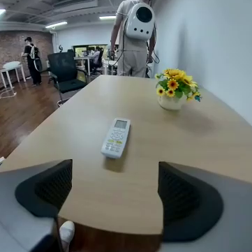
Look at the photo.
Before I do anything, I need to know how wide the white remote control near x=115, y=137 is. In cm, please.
5.3 centimetres
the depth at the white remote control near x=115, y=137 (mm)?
259 millimetres
